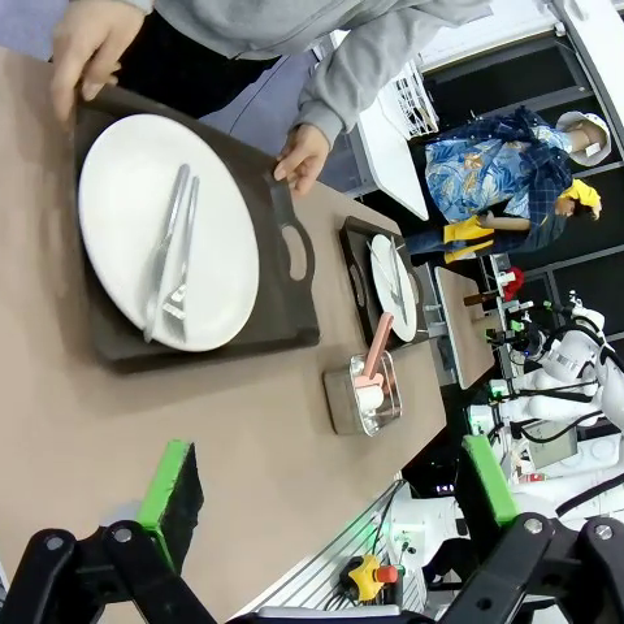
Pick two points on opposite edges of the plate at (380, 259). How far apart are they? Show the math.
Real size ~ 25.3 cm
Opposite edges: (379, 236), (409, 341)
Size in the image = sqrt((409 - 379)**2 + (341 - 236)**2) = 109 px
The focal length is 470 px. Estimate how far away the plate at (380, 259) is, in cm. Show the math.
Distance from the camera = focal length * real size / size in the image = 470 * 25.3 / 109 = 109.1 cm
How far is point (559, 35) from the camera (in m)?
4.20
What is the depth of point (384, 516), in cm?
108.8
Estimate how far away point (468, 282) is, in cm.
273.2
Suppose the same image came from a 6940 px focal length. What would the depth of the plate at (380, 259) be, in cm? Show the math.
Distance from the camera = focal length * real size / size in the image = 6940 * 25.3 / 109 = 1610.8 cm
